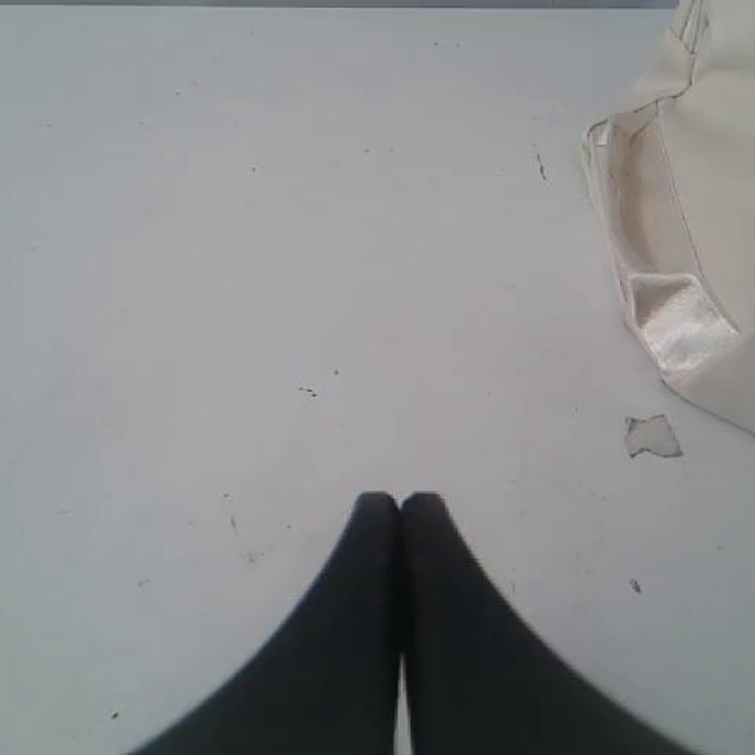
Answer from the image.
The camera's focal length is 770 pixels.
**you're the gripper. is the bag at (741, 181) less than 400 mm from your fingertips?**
Yes.

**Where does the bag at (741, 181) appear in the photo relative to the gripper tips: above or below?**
Above.

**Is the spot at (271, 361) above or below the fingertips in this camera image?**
Above.

